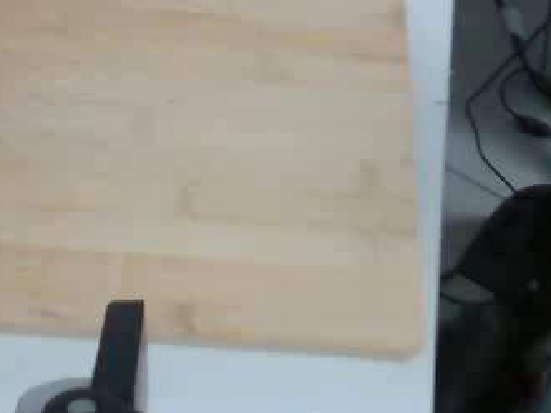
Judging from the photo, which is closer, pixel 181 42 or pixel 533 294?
pixel 181 42

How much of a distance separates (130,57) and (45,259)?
0.14 m

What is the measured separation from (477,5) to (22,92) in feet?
4.80

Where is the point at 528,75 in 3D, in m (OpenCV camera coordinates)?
(0.455, -0.237, 1.862)

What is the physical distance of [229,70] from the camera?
624mm

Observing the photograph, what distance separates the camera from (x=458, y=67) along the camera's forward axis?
1.85m

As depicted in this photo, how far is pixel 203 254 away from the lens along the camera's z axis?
56.4cm

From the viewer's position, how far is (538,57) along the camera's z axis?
1.88 meters

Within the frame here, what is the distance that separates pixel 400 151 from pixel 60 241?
0.21 m

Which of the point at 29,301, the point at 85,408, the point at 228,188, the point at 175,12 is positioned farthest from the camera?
the point at 175,12

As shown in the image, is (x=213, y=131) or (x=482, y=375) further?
(x=482, y=375)

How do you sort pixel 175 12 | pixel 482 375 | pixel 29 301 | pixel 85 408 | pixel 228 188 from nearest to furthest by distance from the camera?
pixel 85 408
pixel 29 301
pixel 228 188
pixel 175 12
pixel 482 375

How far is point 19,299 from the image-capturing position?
534 millimetres

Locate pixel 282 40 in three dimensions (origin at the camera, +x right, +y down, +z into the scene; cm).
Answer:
(0.5, -10.6, 64.1)

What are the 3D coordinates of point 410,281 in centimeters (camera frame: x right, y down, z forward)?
(7.7, 4.3, 58.1)

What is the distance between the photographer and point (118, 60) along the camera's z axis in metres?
0.61

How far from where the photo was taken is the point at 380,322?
566 millimetres

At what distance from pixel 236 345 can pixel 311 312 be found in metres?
0.05

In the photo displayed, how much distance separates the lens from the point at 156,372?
20.87 inches

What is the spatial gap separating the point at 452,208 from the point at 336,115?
113.0 centimetres

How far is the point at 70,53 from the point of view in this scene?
0.61 metres

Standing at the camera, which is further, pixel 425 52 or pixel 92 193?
pixel 425 52

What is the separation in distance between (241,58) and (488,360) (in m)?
0.92
